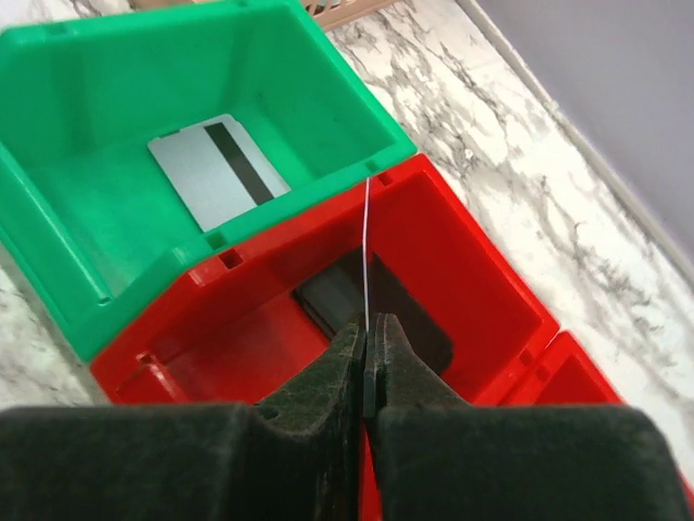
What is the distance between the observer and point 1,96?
205mm

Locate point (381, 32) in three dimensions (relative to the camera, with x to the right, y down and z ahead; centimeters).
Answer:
(3.1, -20.5, 42.0)

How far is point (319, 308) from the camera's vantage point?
0.267 metres

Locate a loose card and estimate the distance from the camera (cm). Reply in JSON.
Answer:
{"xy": [218, 167], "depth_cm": 28.8}

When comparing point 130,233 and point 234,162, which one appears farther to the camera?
point 234,162

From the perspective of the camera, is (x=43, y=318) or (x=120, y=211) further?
(x=120, y=211)

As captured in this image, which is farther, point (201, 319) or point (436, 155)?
point (436, 155)

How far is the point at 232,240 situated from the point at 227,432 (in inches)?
6.35

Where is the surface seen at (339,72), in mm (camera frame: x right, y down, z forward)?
(-3, -101, 254)

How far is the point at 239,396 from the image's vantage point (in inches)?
9.41

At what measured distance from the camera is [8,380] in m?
0.213

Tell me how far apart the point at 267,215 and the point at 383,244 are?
103 millimetres

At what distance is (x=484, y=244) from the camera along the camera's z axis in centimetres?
23.9

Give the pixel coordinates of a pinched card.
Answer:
[365, 252]

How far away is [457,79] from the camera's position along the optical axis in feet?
1.416

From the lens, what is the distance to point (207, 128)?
0.976ft

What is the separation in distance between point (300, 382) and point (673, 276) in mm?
471

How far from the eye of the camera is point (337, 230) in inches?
9.03

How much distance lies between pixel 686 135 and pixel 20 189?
50.7 centimetres
